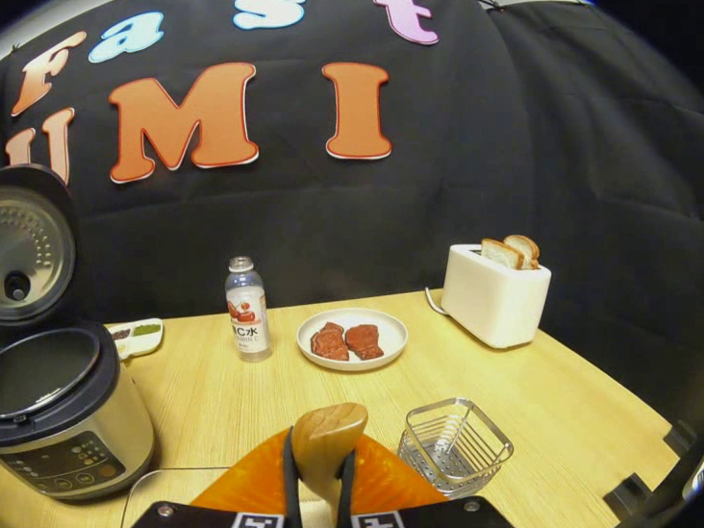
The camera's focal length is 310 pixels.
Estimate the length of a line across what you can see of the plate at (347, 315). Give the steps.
Actual span ~ 20.0 cm
Edges: (297, 339), (407, 339)
Span in the image = 407 - 297 = 110 px
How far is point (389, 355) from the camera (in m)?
0.469
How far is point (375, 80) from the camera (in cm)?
55.9
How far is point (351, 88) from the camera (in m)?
0.564
